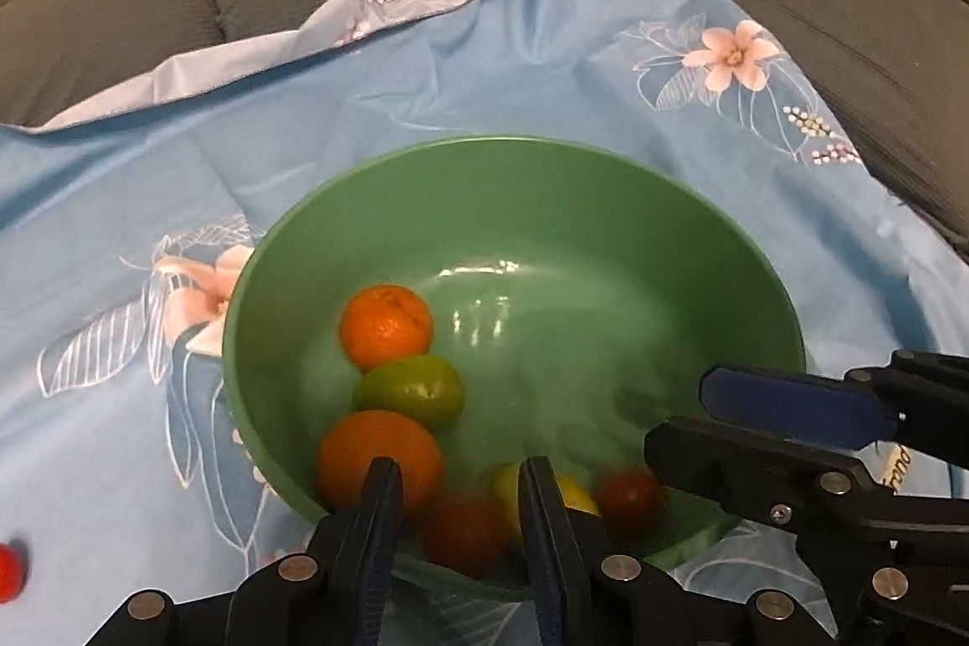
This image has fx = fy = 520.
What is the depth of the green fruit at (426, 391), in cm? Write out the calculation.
Real size ≈ 4.2 cm
Opposite edges: (365, 372), (464, 403)
Size in the image = √((464 - 365)² + (403 - 372)²) = 104 px
Depth = focal length · real size / size in the image = 520 · 4.2 / 104 = 21.0 cm
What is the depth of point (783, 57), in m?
0.413
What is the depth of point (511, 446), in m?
0.214
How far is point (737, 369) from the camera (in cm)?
13.1
